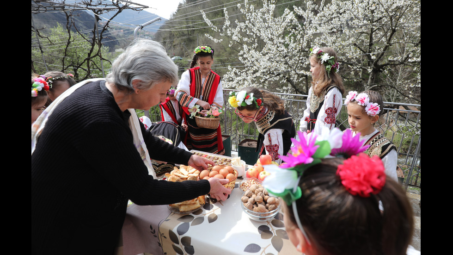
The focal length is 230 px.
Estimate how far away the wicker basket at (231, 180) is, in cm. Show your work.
Opposite edges: (234, 168), (228, 188)
Real size ≈ 15.8 cm
Apparent size = sqrt((234 - 228)^2 + (188 - 168)^2) = 21 px
Distance from the camera = focal length * real size / apparent size = 230 * 15.8 / 21 = 173.0 cm
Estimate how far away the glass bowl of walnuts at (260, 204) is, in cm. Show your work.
Opposite edges: (244, 191), (275, 216)
Real size ≈ 25.2 cm
Apparent size = sqrt((275 - 244)^2 + (216 - 191)^2) = 40 px
Distance from the camera = focal length * real size / apparent size = 230 * 25.2 / 40 = 144.9 cm
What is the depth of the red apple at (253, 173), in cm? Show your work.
Opposite edges: (246, 173), (259, 172)
Real size ≈ 10.8 cm
Apparent size = sqrt((259 - 246)^2 + (173 - 172)^2) = 13 px
Distance from the camera = focal length * real size / apparent size = 230 * 10.8 / 13 = 191.1 cm
